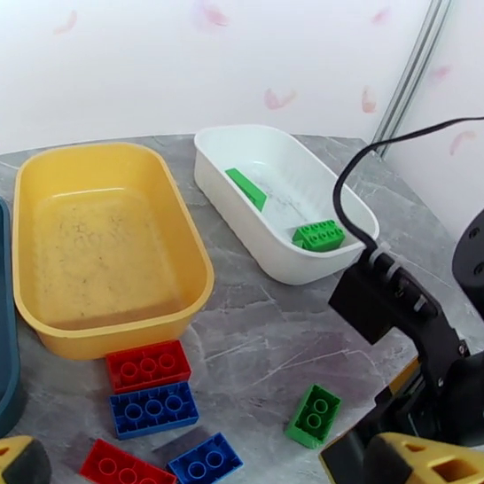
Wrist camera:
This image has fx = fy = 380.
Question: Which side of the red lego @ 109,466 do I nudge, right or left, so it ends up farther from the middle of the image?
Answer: right

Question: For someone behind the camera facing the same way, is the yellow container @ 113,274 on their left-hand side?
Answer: yes

